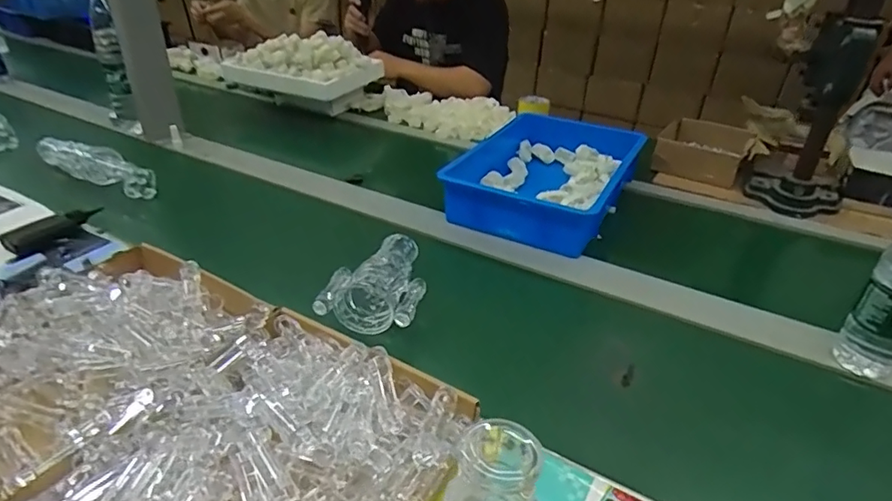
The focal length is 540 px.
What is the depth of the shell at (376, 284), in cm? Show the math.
Edges: (315, 297), (424, 296)
True span ≈ 14.9 cm
Apparent span = sqrt((424 - 315)^2 + (297 - 296)^2) = 109 px
Distance from the camera = focal length * true span / apparent span = 540 * 14.9 / 109 = 73.8 cm
